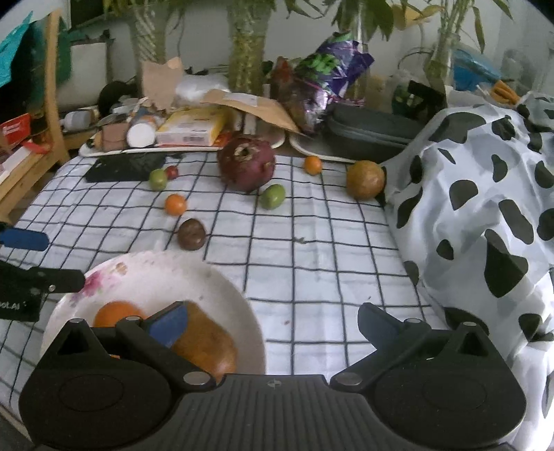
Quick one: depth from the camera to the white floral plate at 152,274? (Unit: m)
0.226 metres.
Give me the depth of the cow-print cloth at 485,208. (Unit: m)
Estimated at 0.245 metres.
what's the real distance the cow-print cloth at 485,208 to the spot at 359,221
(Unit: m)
I'd say 0.174 metres.
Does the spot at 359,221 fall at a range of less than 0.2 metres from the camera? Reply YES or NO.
NO
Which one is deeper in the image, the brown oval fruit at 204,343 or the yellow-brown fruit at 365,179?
The yellow-brown fruit is further.
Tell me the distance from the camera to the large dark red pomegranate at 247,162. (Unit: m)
Looks like 0.301 metres.
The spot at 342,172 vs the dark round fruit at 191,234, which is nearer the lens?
The dark round fruit at 191,234 is nearer.
